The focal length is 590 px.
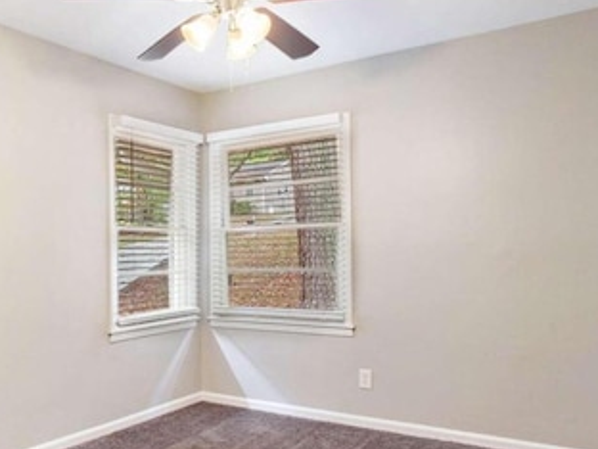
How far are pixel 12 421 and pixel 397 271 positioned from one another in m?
2.54

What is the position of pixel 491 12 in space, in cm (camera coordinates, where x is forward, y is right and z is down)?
(351, 99, -112)

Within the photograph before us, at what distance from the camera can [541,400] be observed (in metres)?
3.59

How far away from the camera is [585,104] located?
3.58 metres

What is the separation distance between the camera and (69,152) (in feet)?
11.4

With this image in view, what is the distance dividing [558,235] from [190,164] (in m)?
2.51

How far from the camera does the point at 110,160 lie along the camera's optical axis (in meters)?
3.79

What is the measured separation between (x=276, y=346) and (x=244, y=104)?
1835mm

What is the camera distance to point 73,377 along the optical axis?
134 inches

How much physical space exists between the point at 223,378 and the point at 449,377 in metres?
1.67

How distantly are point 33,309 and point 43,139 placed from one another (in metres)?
1.00

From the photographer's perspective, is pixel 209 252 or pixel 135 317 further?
pixel 209 252

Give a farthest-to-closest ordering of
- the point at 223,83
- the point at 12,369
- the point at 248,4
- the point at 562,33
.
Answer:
the point at 223,83, the point at 562,33, the point at 12,369, the point at 248,4

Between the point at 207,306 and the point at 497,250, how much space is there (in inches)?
82.4

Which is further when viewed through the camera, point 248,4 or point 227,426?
point 227,426

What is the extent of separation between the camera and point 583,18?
3.60 metres

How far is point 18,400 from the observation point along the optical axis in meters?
3.04

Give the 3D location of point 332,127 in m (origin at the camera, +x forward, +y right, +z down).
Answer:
(4.21, 0.20, -0.65)

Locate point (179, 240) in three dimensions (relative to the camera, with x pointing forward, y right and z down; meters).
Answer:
(4.43, -0.92, 0.13)

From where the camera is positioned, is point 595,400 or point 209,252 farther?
point 209,252

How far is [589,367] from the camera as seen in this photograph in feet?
11.5

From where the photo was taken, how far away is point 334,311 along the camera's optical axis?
164 inches

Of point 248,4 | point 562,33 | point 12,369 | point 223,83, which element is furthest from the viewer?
point 223,83
